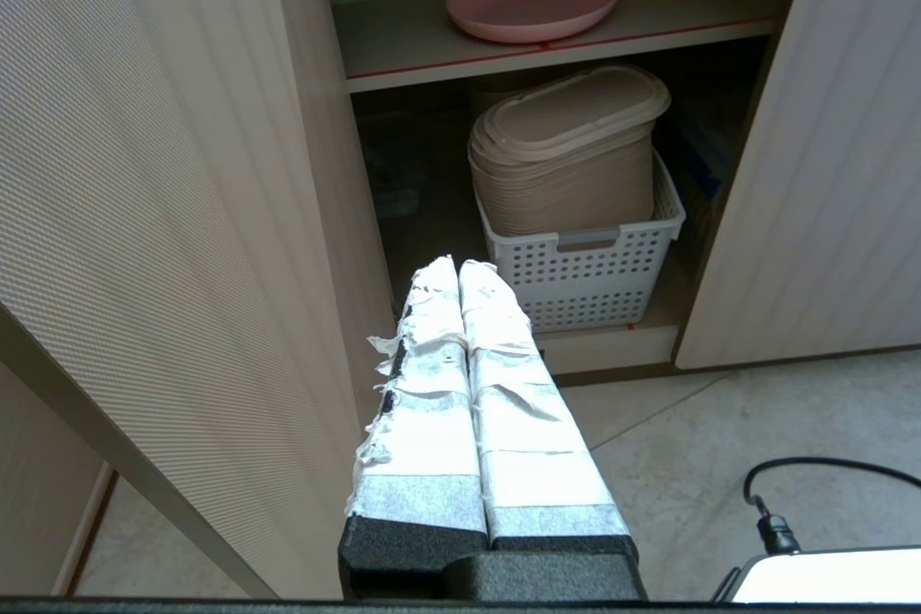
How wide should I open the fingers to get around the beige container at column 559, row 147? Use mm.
227
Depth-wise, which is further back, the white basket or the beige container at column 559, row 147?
white basket
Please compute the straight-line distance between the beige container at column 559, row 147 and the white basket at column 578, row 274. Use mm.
194
